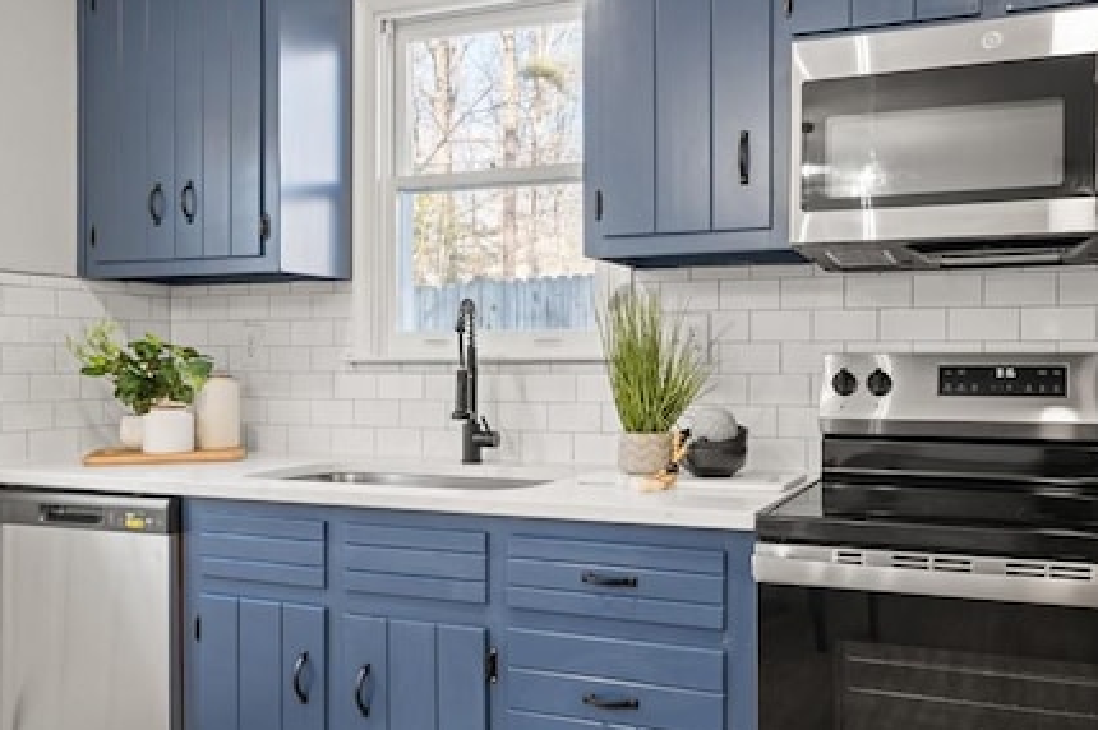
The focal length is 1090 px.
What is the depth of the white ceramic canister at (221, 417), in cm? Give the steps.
Edges: (217, 374), (219, 451)
Actual size ≈ 22.6 cm
Apparent size = √((219 − 217)² + (451 − 374)²) = 77 px
Distance = focal length × actual size / apparent size = 1090 × 22.6 / 77 = 319.9 cm
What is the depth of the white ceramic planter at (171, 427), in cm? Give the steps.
Edges: (142, 430), (195, 430)
Actual size ≈ 14.6 cm
Apparent size = 195 − 142 = 53 px
Distance = focal length × actual size / apparent size = 1090 × 14.6 / 53 = 300.3 cm
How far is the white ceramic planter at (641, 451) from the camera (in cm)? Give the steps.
Edges: (617, 454), (671, 454)
Actual size ≈ 12.2 cm
Apparent size = 671 − 617 = 54 px
Distance = focal length × actual size / apparent size = 1090 × 12.2 / 54 = 246.3 cm
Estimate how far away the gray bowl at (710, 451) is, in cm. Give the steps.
Edges: (684, 454), (747, 454)
Actual size ≈ 15.0 cm
Apparent size = 747 − 684 = 63 px
Distance = focal length × actual size / apparent size = 1090 × 15.0 / 63 = 259.5 cm
